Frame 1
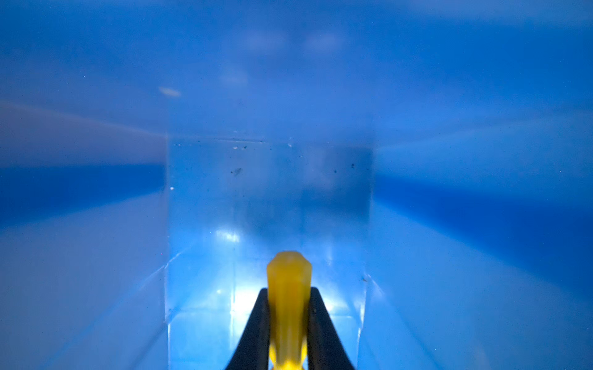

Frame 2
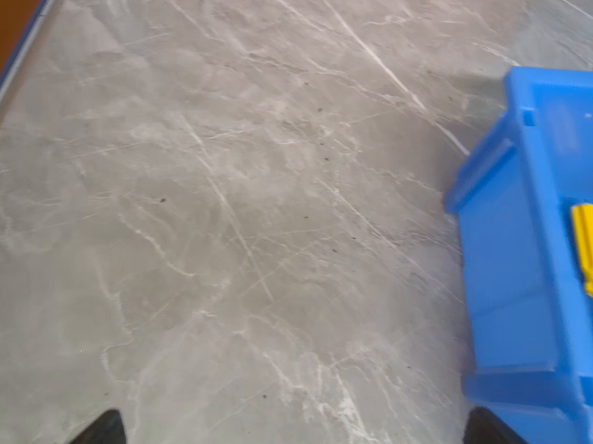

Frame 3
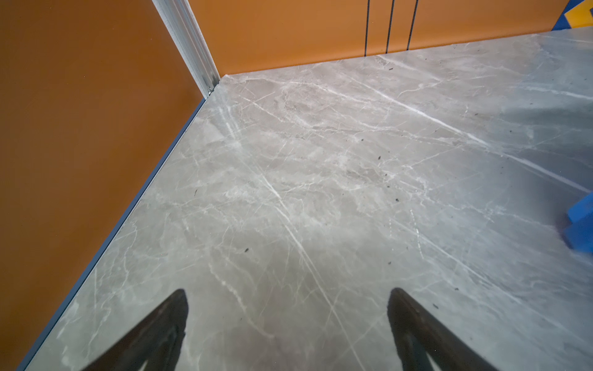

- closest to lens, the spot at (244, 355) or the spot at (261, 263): spot at (244, 355)
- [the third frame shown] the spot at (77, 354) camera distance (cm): 17.4
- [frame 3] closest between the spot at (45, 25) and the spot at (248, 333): spot at (248, 333)
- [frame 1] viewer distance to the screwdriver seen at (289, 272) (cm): 7.8
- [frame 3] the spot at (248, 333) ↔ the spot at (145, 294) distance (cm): 11.0
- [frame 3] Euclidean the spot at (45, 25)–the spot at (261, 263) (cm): 34.0
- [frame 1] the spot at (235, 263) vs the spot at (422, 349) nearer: spot at (422, 349)
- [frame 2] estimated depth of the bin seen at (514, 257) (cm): 21.1
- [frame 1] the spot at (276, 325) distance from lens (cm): 7.0
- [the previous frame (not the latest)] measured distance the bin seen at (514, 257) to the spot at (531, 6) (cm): 34.0
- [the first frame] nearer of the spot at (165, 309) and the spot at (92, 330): spot at (92, 330)
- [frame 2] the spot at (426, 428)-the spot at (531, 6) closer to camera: spot at (426, 428)
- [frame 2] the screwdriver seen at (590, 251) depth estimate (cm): 27.3
